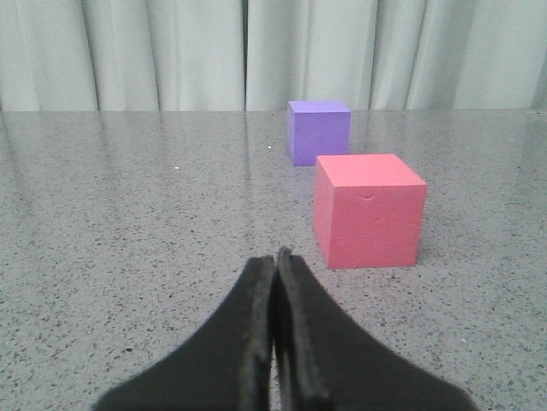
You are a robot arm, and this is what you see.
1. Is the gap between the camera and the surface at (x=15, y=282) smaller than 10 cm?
No
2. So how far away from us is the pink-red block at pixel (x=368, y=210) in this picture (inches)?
The depth is 10.5 in.
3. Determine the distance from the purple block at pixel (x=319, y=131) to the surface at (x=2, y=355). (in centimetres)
Looks like 33.5 cm.
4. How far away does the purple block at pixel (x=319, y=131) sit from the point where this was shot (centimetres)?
Roughly 45.1 cm from the viewpoint.
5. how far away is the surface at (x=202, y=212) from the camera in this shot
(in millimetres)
Around 357 mm.
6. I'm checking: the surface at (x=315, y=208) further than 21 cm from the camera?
Yes
